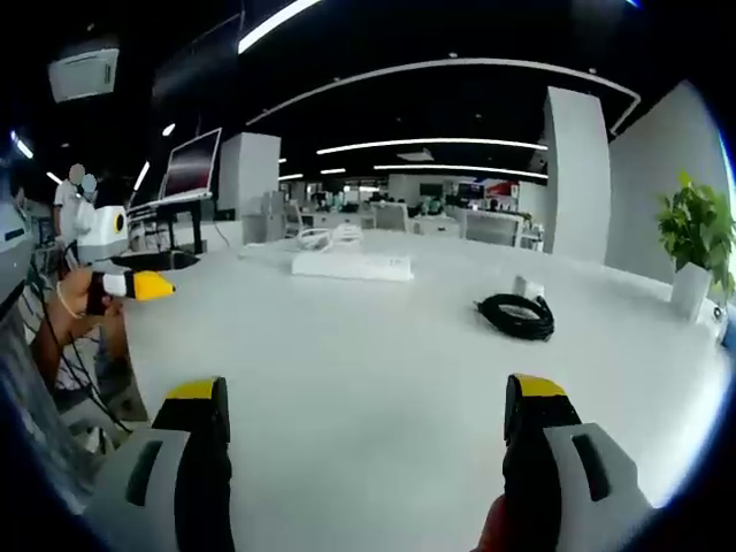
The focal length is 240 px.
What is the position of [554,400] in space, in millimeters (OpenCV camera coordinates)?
(80, 53, 69)

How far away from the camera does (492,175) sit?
476.2 cm

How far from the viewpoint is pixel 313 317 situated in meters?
0.27

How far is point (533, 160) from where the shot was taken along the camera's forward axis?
419.0 centimetres

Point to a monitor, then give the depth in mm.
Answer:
[192, 165], 672 mm

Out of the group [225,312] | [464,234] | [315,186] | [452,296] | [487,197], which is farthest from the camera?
[315,186]

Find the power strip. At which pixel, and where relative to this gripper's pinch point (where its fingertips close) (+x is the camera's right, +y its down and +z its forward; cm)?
(352, 266), offset (-3.5, -7.0, 27.8)

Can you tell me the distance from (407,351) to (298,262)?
0.924 ft

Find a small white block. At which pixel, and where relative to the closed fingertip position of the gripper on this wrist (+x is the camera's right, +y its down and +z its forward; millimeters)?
(527,285), offset (209, -40, 154)

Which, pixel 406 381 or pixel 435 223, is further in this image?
pixel 435 223

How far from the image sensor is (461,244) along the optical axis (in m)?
0.93

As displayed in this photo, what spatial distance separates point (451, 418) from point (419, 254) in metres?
0.55

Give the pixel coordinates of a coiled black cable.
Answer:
[516,315]

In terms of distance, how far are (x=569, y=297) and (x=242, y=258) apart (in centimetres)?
74.4

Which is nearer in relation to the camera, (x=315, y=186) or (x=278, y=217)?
(x=278, y=217)

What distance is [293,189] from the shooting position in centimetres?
547.4

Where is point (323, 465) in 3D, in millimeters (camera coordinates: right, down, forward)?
(-22, 100, 97)

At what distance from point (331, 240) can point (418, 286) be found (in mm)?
395

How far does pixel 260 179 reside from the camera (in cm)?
432.0

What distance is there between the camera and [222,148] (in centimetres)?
405.8

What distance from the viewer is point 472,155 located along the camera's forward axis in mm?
4797
